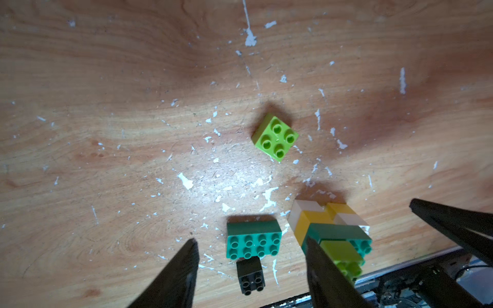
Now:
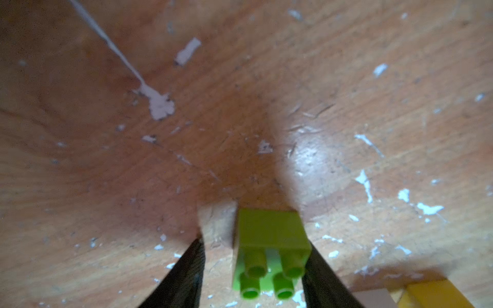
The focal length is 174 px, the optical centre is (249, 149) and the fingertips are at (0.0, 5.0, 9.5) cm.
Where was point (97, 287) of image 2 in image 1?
[151, 141]
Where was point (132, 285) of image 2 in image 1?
[175, 147]
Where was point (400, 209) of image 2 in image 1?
[330, 140]
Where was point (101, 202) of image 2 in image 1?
[196, 77]
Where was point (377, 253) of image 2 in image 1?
[316, 169]
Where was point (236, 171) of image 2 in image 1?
[267, 86]
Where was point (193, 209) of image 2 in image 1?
[239, 101]
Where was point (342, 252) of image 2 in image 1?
[300, 161]
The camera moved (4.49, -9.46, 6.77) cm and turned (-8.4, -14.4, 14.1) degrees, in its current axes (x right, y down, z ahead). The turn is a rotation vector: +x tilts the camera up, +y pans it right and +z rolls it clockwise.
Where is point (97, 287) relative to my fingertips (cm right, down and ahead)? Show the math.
Same point in image 1: (151, 141)
Lens distortion: small
With the camera's turn undone = (151, 141) rotated by (8.4, 14.4, -14.1) degrees = (200, 134)
Parallax in y = 134 - 287 = -153 px
Pixels from centre = 134 - 149 = -15 px
Depth = (focal length · move down - pixels from centre · move ahead) / parallax = (174 · (-9.46) - (-15) · 6.77) / (-153) = (-1646.04 - (-101.55)) / (-153) = -1544.49 / (-153) = 10.1 cm
Right of the camera ≈ -8.9 cm
Down from the camera ≈ 7.5 cm
Offset = (right, down, depth) - fingertips = (-8.9, 7.5, 10.1) - (0.0, 5.0, 9.5) = (-8.9, 2.5, 0.6) cm
Between the fingers? no
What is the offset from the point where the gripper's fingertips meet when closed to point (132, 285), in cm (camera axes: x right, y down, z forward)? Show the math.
Same point in image 1: (175, 147)
Lens distortion: small
With the camera's turn undone = (175, 147) rotated by (8.4, 14.4, -14.1) degrees = (221, 134)
Parallax in y = 134 - 285 = -151 px
Pixels from centre = 134 - 149 = -15 px
Depth = (focal length · move down - pixels from centre · move ahead) / parallax = (174 · (-9.46) - (-15) · 6.77) / (-151) = (-1646.04 - (-101.55)) / (-151) = -1544.49 / (-151) = 10.2 cm
Right of the camera ≈ -6.9 cm
Down from the camera ≈ 7.5 cm
Offset = (right, down, depth) - fingertips = (-6.9, 7.5, 10.2) - (0.0, 5.0, 9.5) = (-6.9, 2.5, 0.7) cm
Between the fingers? no
